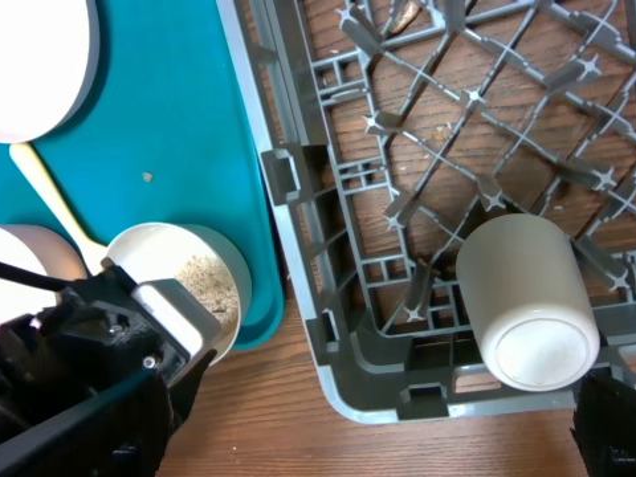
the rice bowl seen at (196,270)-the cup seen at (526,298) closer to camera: cup
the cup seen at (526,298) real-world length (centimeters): 10.1
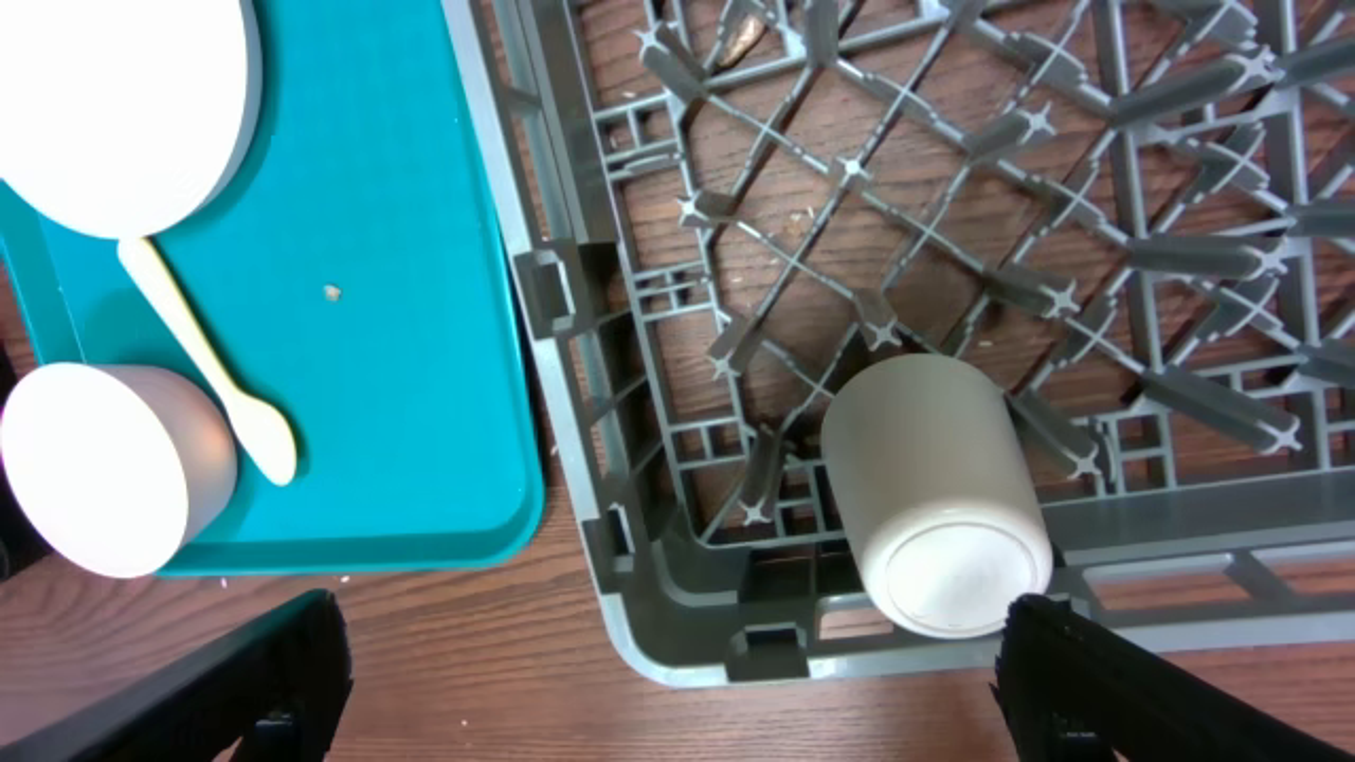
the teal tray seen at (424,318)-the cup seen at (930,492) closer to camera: cup
